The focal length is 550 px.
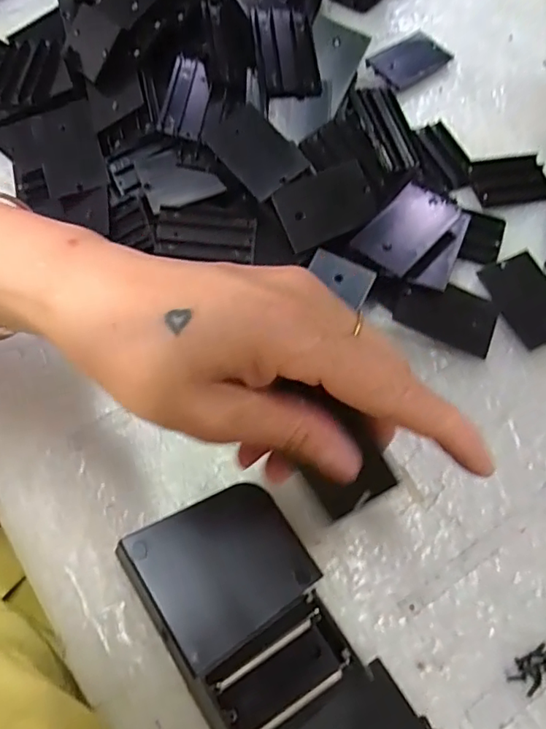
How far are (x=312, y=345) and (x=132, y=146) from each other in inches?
8.93

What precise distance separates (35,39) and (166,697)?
39.6 cm

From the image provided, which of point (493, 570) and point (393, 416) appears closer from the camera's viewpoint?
point (393, 416)

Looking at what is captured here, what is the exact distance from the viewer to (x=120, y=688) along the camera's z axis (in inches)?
9.45

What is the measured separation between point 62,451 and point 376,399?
18.3 centimetres

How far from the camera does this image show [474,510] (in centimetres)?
27.3

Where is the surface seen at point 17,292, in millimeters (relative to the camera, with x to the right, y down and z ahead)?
(-82, -23, 178)

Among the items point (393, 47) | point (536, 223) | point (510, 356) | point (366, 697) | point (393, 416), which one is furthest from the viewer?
point (393, 47)

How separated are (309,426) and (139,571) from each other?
11.5cm

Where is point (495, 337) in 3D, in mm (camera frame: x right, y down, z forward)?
(123, -15, 305)

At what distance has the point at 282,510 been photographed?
269mm

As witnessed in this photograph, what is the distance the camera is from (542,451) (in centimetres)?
28.5

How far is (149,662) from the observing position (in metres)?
0.245

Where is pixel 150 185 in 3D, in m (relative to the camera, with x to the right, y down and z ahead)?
(-0.071, -0.105, 0.323)

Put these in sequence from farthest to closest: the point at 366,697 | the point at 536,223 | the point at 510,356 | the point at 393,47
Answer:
the point at 393,47 > the point at 536,223 > the point at 510,356 > the point at 366,697

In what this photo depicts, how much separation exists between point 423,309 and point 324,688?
7.53 inches

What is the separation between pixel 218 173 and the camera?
12.67 inches

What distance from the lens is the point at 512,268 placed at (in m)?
0.323

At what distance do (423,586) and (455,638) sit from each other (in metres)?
0.025

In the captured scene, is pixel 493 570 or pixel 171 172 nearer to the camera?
pixel 493 570

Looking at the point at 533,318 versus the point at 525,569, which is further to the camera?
the point at 533,318

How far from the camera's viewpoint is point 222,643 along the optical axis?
0.236 m

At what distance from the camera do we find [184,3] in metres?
0.341
